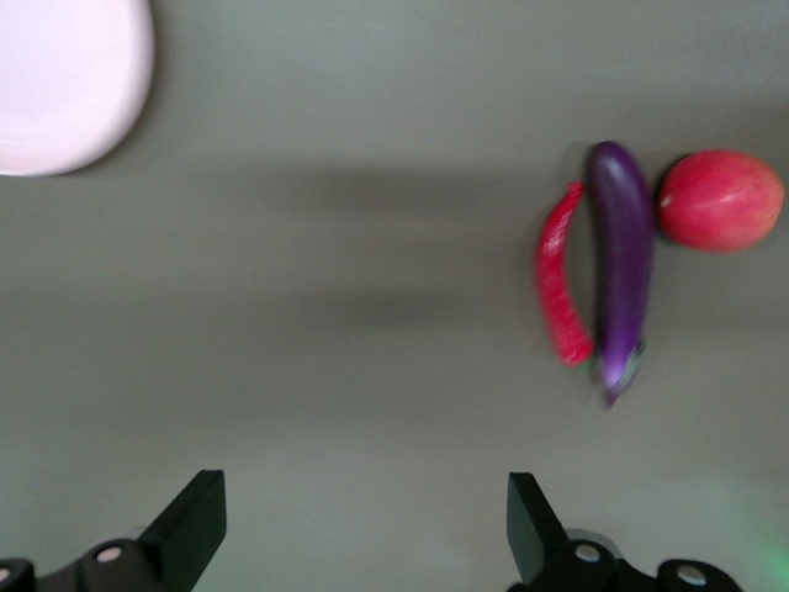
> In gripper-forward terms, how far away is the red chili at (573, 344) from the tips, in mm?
240 millimeters forward.
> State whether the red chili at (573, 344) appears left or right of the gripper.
I'd say right.
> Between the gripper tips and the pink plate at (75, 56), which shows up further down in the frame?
The gripper tips are further down in the frame.
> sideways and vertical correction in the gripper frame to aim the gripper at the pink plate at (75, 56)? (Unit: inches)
It's 7.7 inches to the left and 8.1 inches up in the gripper's frame.
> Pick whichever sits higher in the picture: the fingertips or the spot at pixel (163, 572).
The fingertips are higher in the picture.
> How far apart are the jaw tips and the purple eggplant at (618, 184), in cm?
Around 29.2 centimeters to the purple eggplant at (618, 184).
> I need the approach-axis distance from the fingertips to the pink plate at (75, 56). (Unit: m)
The pink plate at (75, 56): 0.157 meters.
